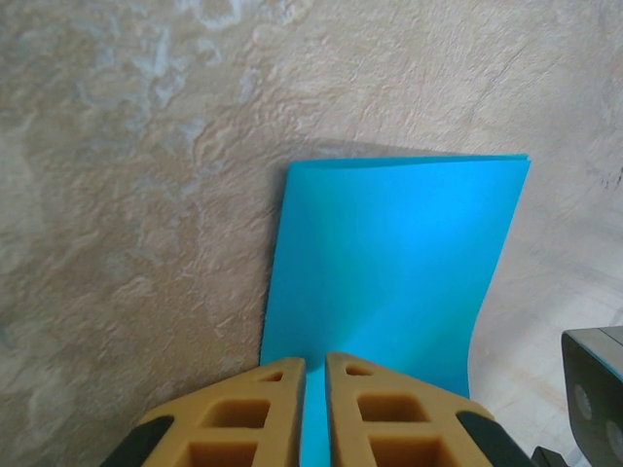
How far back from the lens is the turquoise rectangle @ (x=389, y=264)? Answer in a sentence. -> The camera sees the turquoise rectangle @ (x=389, y=264) at a depth of 95 mm.
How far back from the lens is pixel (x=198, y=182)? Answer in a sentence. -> The camera sees pixel (x=198, y=182) at a depth of 61 mm.
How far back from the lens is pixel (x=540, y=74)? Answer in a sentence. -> The camera sees pixel (x=540, y=74) at a depth of 111 mm.
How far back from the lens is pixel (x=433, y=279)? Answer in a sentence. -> The camera sees pixel (x=433, y=279) at a depth of 110 mm.
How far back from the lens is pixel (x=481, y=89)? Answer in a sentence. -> The camera sees pixel (x=481, y=89) at a depth of 96 mm.
